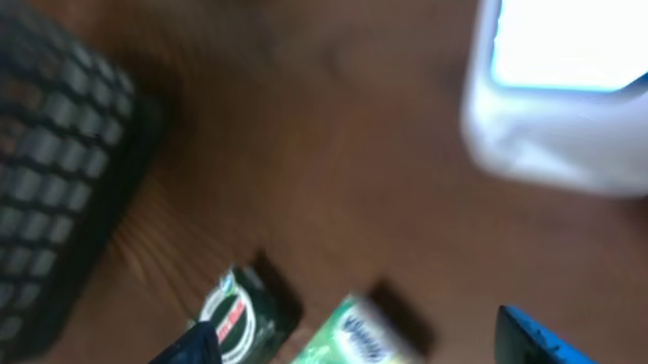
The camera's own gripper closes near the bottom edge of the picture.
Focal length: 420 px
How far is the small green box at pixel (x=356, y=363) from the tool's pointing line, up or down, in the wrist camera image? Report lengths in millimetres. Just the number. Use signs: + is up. -107
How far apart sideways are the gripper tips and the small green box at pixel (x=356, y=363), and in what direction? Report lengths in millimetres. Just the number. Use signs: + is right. 5
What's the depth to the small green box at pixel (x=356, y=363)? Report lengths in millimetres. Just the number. 229
